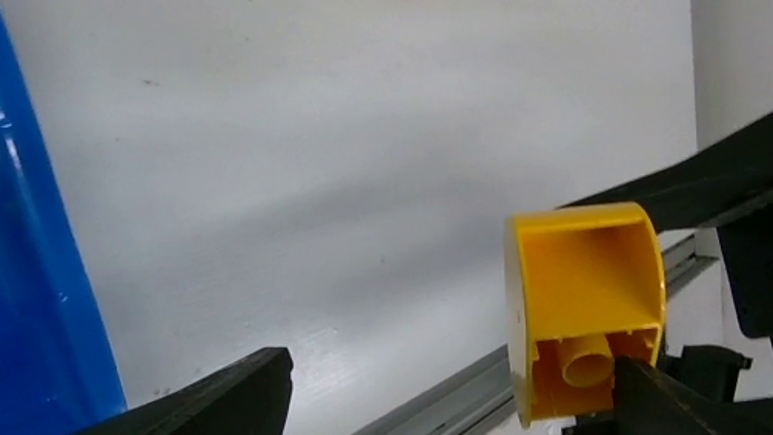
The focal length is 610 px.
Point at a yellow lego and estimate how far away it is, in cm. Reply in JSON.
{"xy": [584, 269], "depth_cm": 13.9}
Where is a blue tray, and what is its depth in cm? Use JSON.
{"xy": [51, 385], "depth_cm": 26.9}
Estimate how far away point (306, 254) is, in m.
0.378
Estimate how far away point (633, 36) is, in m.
0.652
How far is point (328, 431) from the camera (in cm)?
40.5
